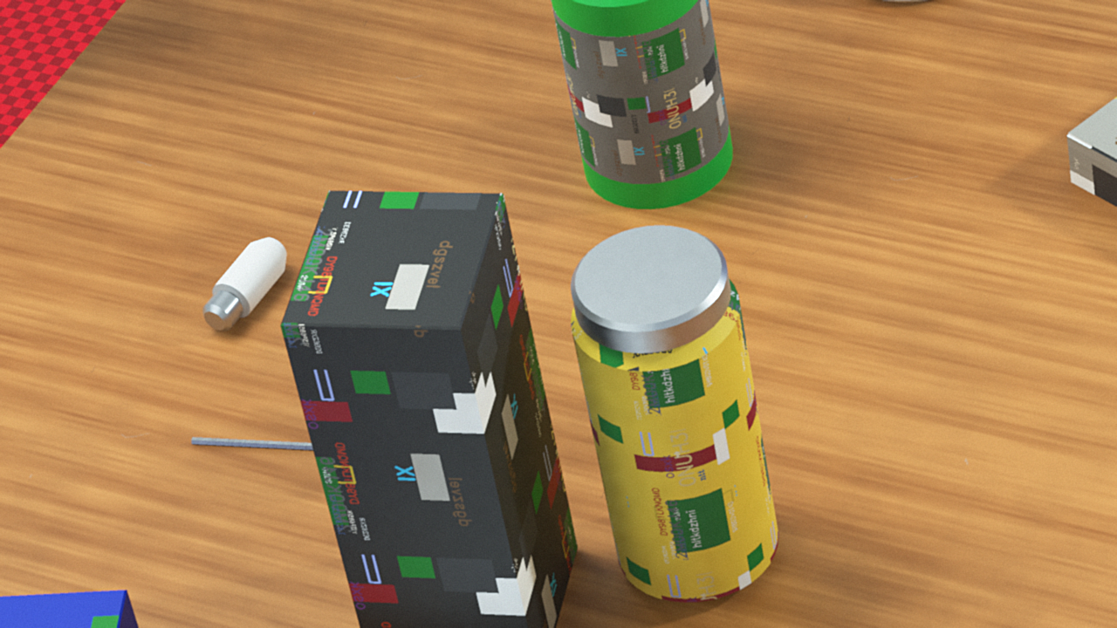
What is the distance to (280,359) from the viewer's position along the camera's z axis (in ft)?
6.112

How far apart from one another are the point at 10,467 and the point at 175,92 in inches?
9.94

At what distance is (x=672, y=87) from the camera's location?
6.094 ft

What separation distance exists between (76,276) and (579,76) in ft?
0.821

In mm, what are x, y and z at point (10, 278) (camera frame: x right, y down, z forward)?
(-248, -16, 1932)

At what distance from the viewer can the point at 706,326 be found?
63.88 inches

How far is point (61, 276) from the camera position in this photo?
75.88 inches

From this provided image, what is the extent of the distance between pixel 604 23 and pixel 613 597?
0.262 m

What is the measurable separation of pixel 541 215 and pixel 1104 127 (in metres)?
0.254

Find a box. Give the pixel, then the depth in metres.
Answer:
[430, 412], 1.600 metres

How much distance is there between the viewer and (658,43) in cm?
184.0

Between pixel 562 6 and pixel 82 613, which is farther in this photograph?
pixel 562 6

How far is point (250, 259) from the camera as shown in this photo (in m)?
1.886

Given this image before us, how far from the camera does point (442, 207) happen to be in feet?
5.314

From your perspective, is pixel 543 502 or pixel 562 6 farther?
pixel 562 6

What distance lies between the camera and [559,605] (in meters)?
1.720

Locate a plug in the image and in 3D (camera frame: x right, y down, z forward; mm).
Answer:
(245, 283), at (-138, -13, 1877)

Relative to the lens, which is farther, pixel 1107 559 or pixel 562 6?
pixel 562 6

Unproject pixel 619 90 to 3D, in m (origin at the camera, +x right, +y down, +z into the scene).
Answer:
(0.026, -0.097, 1.856)
